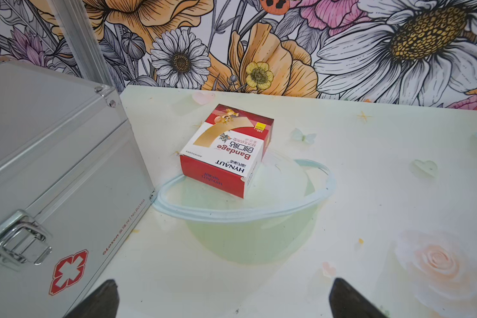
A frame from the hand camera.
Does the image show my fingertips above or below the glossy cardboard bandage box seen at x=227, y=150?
Below.

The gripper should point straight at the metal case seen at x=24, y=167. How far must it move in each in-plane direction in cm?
Left 13.8 cm; up 2.3 cm.

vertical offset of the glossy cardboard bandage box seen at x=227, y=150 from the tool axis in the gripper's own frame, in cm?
Down 3.0 cm.

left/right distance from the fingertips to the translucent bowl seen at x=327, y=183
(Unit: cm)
Right 15.4 cm.

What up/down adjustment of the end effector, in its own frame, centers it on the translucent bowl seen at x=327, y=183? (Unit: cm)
Down 7.9 cm.

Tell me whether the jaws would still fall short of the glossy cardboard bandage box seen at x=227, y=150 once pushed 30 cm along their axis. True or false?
False.

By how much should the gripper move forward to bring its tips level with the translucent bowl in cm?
Approximately 22.5 cm.

